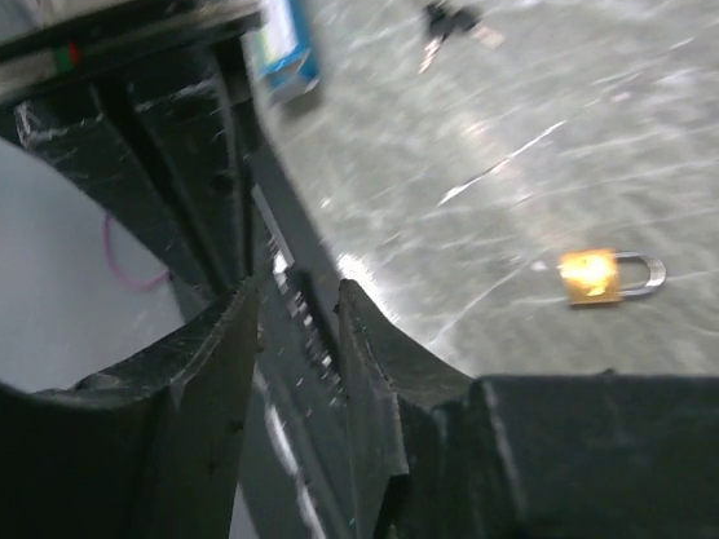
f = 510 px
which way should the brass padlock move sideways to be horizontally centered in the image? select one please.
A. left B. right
A

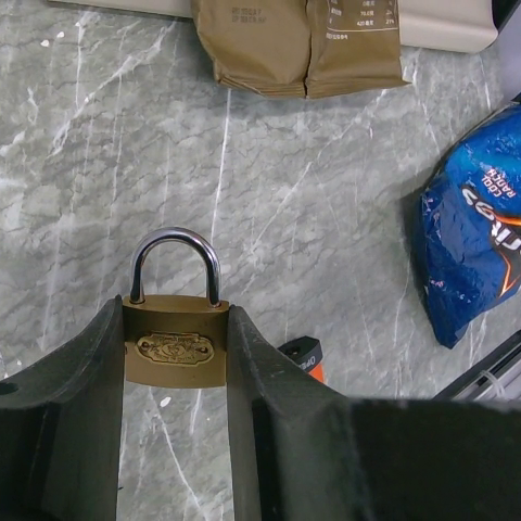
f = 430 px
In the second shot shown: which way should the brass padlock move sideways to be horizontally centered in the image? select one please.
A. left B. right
B

